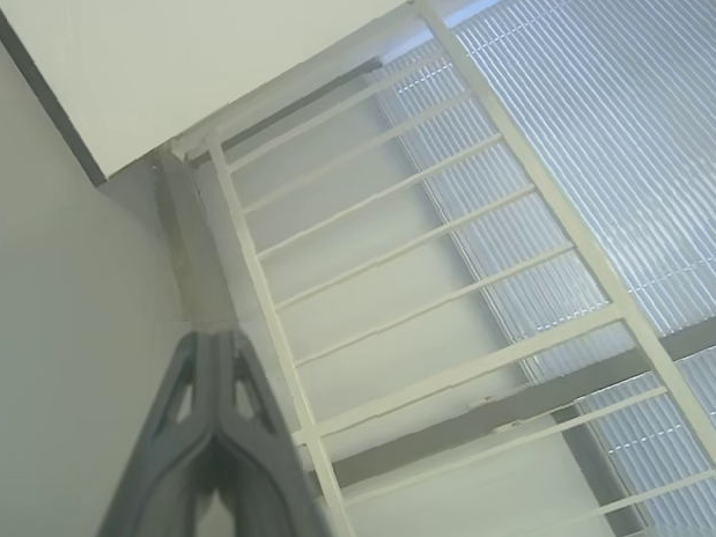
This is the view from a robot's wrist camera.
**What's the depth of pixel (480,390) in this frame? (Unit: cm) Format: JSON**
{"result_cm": 123.3}

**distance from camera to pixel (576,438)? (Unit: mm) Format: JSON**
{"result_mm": 1190}

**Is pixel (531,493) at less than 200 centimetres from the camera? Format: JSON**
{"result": true}

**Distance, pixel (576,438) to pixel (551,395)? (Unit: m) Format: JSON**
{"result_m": 0.087}

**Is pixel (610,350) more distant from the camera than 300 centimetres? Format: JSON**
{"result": false}

